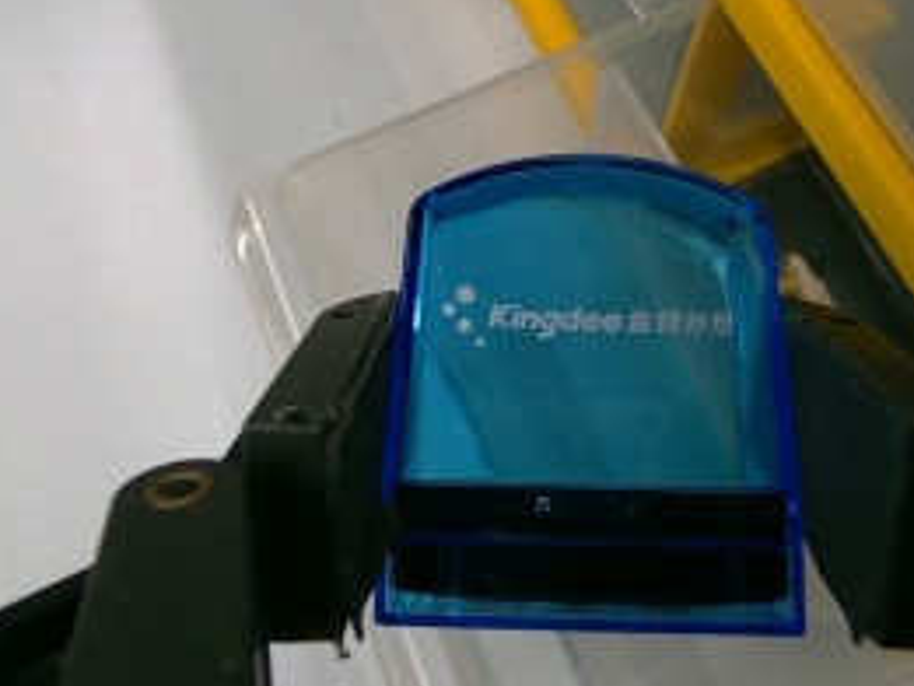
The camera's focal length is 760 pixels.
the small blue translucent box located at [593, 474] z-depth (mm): 80
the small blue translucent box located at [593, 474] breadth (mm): 43
